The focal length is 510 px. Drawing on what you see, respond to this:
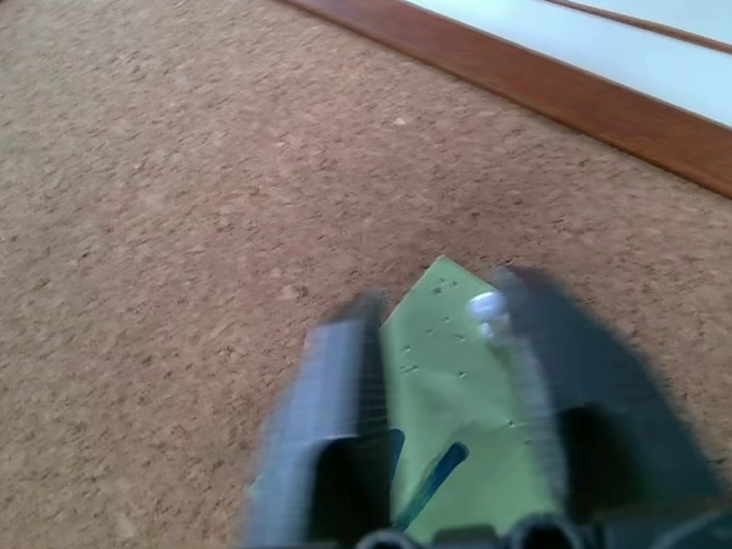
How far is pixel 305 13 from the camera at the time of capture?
0.590 ft

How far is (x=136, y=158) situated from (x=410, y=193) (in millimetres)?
86

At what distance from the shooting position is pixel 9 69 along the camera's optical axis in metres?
0.181

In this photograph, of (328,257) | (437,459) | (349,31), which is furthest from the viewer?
(349,31)

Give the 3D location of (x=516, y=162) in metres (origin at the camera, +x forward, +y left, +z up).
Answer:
(0.142, -0.043, 0.032)

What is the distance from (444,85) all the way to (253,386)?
10.7 cm

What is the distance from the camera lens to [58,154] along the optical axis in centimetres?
16.1

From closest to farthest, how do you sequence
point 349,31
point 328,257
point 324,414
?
point 324,414 → point 328,257 → point 349,31

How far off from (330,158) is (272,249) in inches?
1.33

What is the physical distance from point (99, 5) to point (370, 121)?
12.2 cm

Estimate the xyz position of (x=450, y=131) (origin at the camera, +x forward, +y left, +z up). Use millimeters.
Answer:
(151, -25, 43)

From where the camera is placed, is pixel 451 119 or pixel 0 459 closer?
pixel 0 459

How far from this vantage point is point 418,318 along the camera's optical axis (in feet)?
0.400

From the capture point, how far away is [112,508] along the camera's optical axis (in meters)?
0.113

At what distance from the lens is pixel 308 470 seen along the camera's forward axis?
6.2cm

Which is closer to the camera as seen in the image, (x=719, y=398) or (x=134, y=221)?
(x=719, y=398)

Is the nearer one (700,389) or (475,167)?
(700,389)

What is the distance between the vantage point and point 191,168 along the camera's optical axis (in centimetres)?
15.3

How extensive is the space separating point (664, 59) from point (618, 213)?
2.80 inches

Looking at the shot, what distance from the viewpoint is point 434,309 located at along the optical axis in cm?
12.3

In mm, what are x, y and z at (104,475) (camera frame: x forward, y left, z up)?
(117, 60, -46)

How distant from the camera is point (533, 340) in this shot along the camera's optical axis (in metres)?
0.073
